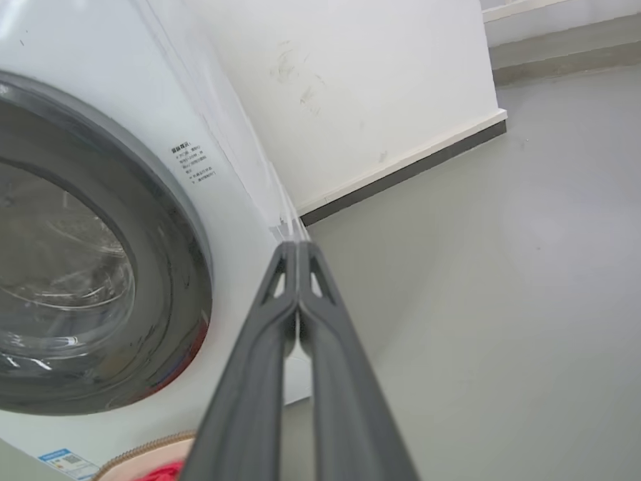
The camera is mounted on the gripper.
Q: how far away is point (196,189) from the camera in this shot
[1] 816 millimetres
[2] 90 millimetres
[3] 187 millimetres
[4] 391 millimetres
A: 4
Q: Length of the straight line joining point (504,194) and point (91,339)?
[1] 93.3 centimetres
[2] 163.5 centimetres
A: 1
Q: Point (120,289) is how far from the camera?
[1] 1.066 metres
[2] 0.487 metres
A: 2
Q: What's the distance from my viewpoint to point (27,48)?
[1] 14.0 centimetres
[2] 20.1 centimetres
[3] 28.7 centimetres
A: 3
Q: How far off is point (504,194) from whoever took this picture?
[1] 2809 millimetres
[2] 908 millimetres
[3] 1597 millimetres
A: 2
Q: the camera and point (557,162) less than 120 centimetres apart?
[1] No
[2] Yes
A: 2
